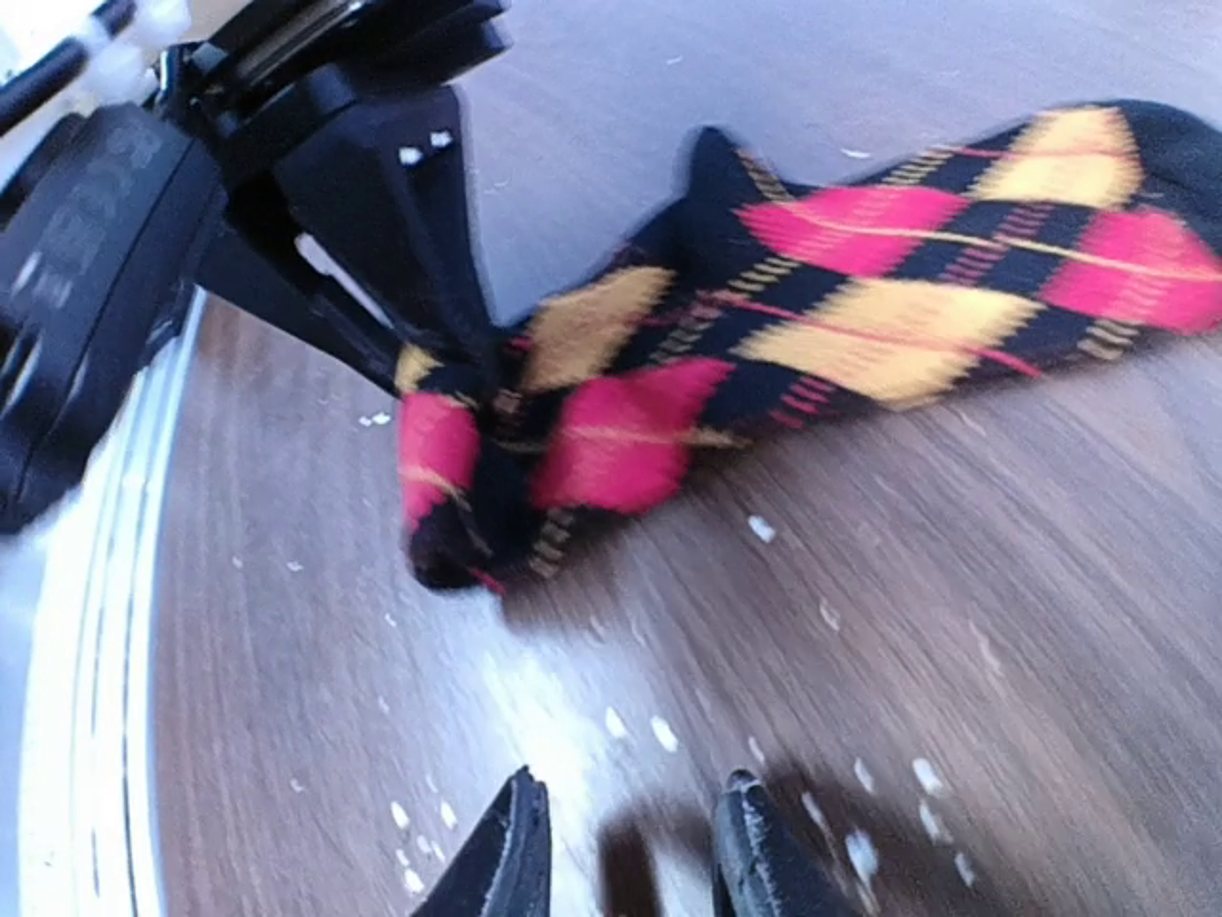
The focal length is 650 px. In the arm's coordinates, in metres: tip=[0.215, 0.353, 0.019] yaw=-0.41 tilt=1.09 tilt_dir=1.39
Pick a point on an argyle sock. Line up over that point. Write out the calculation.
Argyle sock: pixel (774, 304)
Going straight down, the gripper lands at: (656, 805)
Gap right in the picture ≈ 0.036 m
Gap up in the picture ≈ 0.100 m
Picture right, in the arm's axes = (cos(yaw), sin(yaw)) = (cos(-0.41), sin(-0.41)) = (0.917, -0.399)
Picture up, in the arm's axes = (-sin(yaw), cos(yaw)) = (0.399, 0.917)
Move = gap right × picture right + gap up × picture up = 0.036 × (0.917, -0.399) + 0.100 × (0.399, 0.917) = (0.073, 0.077) m
Goal = tip + move = (0.215, 0.353) + (0.073, 0.077) = (0.288, 0.430) m
Distance to move = √(0.073² + 0.077²) = 0.106 m
Lined up already (within 0.02 m)? 0.106 ≥ 0.02, so no
